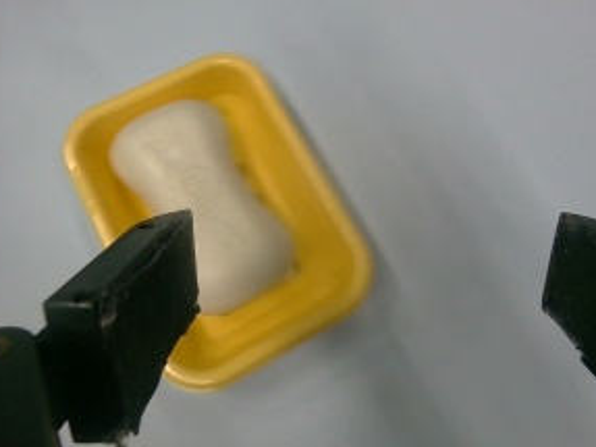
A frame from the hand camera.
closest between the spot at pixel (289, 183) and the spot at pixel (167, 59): The spot at pixel (289, 183)
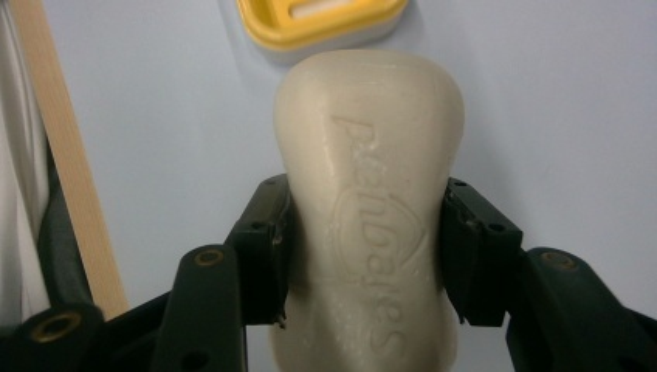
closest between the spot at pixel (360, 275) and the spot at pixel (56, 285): The spot at pixel (360, 275)
